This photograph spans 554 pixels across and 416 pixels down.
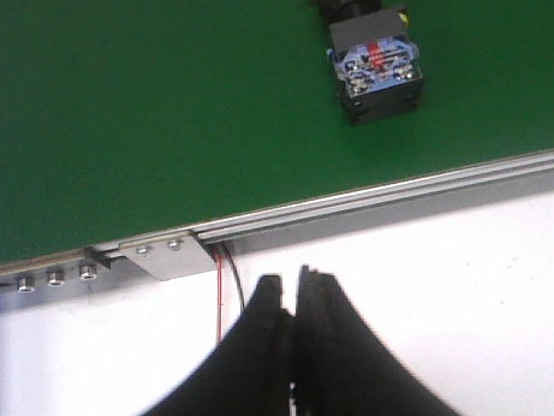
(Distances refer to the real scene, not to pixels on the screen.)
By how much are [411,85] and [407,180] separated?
4.2cm

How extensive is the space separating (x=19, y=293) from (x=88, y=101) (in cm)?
12.1

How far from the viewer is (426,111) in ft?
0.886

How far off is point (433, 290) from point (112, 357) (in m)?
0.175

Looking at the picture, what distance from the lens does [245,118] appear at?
280mm

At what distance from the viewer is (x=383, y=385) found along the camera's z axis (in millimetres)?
77

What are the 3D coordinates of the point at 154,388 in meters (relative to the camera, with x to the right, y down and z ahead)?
(-0.064, 0.094, 0.316)

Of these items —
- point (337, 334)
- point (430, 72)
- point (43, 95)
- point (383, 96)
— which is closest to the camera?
point (337, 334)

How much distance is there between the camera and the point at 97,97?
0.293m

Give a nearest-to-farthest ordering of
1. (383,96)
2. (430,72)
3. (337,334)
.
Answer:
(337,334), (383,96), (430,72)

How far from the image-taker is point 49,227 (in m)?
0.274

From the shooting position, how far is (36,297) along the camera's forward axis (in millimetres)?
337

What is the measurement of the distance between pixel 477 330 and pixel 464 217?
61 millimetres

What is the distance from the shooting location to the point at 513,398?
297 millimetres

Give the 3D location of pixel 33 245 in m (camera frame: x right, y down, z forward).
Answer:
(-0.110, 0.017, 0.273)

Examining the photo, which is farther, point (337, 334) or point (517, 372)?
point (517, 372)

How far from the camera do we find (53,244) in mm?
271

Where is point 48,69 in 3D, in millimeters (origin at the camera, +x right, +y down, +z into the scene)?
(-115, -70, 302)

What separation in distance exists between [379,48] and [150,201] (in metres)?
0.123

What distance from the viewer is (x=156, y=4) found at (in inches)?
12.06

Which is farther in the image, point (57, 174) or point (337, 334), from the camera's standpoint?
point (57, 174)

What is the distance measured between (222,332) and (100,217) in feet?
0.311

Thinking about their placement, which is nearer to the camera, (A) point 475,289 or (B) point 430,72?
(B) point 430,72
